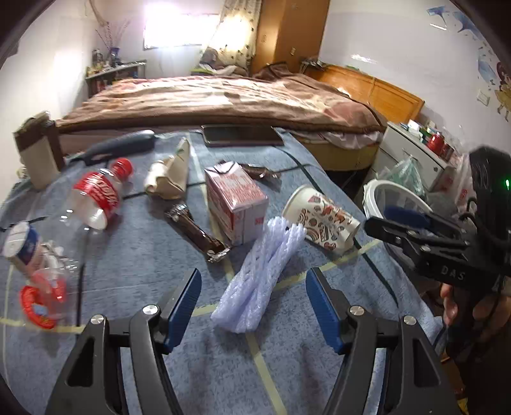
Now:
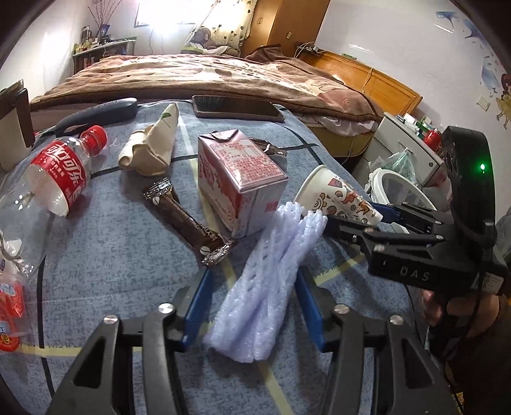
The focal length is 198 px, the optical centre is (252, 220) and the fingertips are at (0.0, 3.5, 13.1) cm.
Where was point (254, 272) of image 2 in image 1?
[249, 268]
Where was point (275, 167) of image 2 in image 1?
[259, 192]
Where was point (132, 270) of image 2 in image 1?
[157, 268]
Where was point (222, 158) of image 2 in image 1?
[221, 187]
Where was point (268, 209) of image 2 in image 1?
[257, 223]
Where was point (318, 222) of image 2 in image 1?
[299, 232]
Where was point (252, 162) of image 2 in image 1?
[243, 189]
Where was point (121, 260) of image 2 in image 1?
[149, 261]
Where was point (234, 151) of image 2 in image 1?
[230, 181]
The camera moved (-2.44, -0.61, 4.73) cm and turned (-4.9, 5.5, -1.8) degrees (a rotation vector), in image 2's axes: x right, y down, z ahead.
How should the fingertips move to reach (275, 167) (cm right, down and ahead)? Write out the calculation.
Same point in image 1: (259, 192)
Lens distortion: small
Without the rotation = (259, 192) rotated by (4.9, -5.5, 1.8) degrees = (241, 174)
Shift in x = 241 - 275 = -34 px
Pixels from centre = 241 - 252 = -11 px
Depth = (focal length × move right - pixels from centre × move ahead) / shift = (198 × (-2.44) - (-11) × 4.73) / (-34) = (-483.12 - (-52.03)) / (-34) = -431.09 / (-34) = 12.7 cm
Right of the camera = (x - centre x) × depth / focal length = (275 - 252) × 12.7 / 198 = 1.5 cm
Down from the camera = (y - centre y) × depth / focal length = (167 - 220) × 12.7 / 198 = -3.4 cm
From the fingertips = (right, down, depth) - fingertips = (1.5, -3.4, 12.7) - (0.0, 3.5, 13.1) = (1.5, -6.9, -0.4) cm
If I closed now, would that point be between the fingertips? no
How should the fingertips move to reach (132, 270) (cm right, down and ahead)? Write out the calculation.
Same point in image 1: (157, 268)
Lens distortion: too large to triangulate
Estimated depth ≈ 11.1 cm
Right of the camera ≈ -8.0 cm
Down from the camera ≈ 3.3 cm
From the fingertips = (right, down, depth) - fingertips = (-8.0, 3.3, 11.1) - (0.0, 3.5, 13.1) = (-8.0, -0.2, -2.0) cm
If I closed now, would that point be between the fingertips? no
